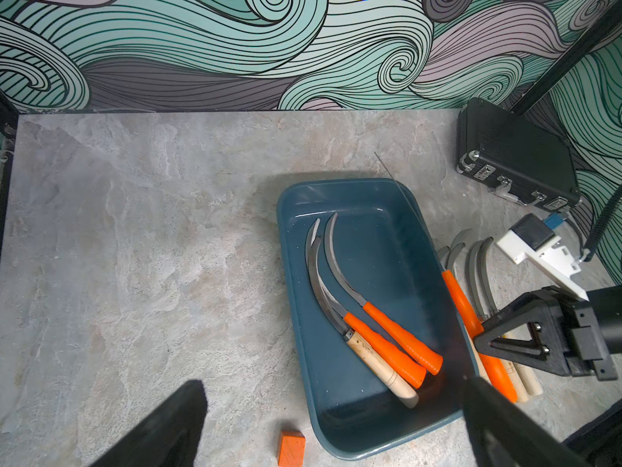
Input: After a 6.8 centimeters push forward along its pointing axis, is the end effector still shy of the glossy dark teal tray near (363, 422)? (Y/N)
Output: Y.
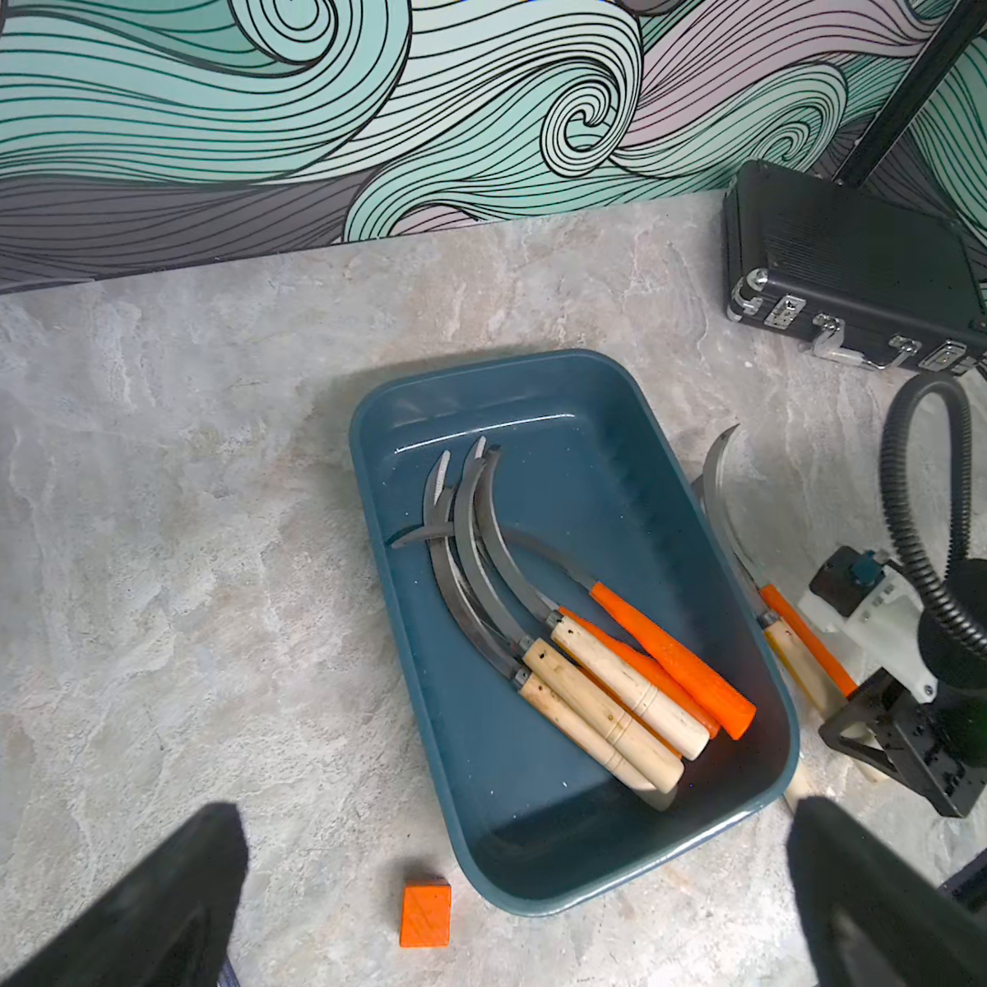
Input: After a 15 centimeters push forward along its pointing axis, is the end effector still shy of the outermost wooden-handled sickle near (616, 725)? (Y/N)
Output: Y.
